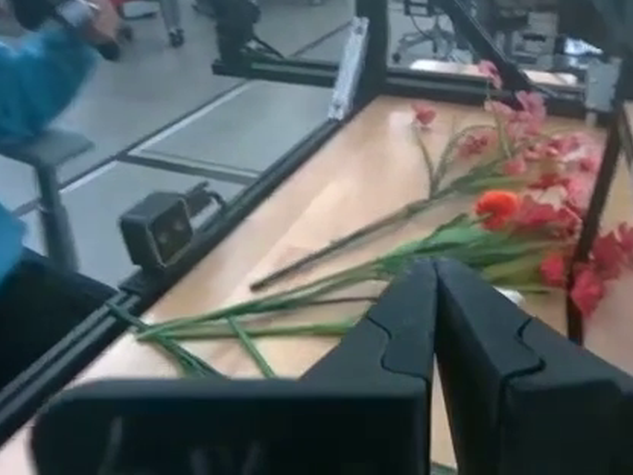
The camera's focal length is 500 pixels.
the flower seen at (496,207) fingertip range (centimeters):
32.2
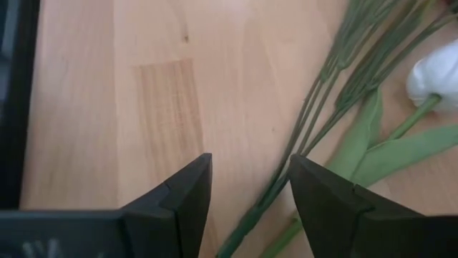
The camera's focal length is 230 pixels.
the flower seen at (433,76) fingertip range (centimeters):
10.9
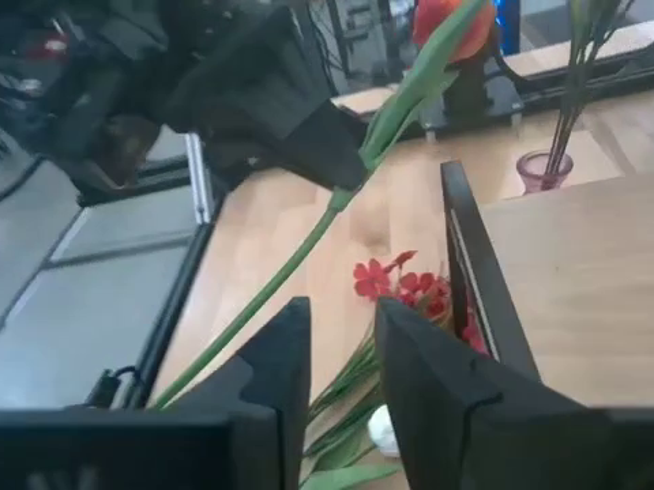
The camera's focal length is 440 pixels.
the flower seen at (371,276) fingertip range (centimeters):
31.6
